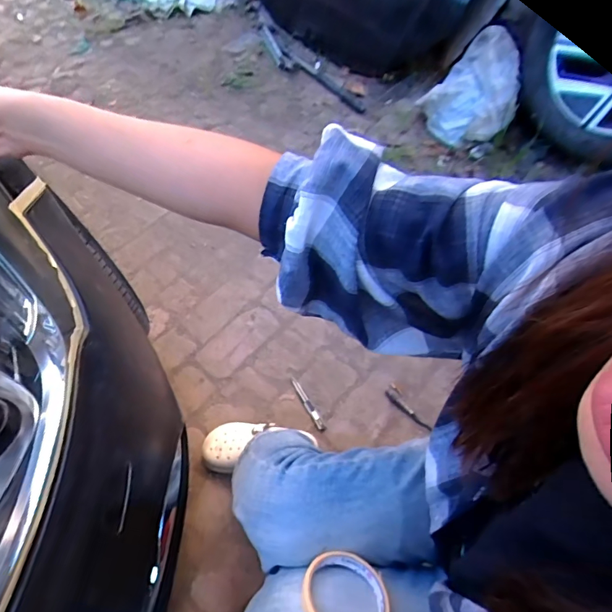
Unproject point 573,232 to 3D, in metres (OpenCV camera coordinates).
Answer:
(0.153, -0.042, 0.232)

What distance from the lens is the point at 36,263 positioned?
0.420m

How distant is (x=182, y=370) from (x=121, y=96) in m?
1.379

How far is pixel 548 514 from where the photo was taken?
0.206 m

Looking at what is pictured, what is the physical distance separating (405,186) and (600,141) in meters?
1.353

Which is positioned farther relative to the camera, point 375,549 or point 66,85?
point 66,85

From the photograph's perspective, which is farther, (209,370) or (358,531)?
(209,370)

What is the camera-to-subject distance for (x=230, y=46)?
1.847 meters

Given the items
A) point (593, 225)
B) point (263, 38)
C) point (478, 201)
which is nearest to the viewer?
point (593, 225)

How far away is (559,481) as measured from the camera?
207 millimetres

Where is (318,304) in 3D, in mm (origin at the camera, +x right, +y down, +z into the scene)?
(12, -2, 400)

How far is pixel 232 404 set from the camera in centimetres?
97.4

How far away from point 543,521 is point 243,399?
82.9cm

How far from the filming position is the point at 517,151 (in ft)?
4.328

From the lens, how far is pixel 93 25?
2.004 meters

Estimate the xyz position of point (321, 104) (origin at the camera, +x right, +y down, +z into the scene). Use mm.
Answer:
(61, -812, 1638)

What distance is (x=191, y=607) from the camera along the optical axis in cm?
77.5

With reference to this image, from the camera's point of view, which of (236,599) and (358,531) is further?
(236,599)

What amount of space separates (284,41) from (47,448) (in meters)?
1.980

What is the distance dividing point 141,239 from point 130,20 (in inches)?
59.31

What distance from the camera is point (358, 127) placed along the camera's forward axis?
1535mm

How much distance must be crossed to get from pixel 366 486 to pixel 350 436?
0.483m

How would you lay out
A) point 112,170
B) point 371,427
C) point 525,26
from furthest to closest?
point 525,26
point 371,427
point 112,170
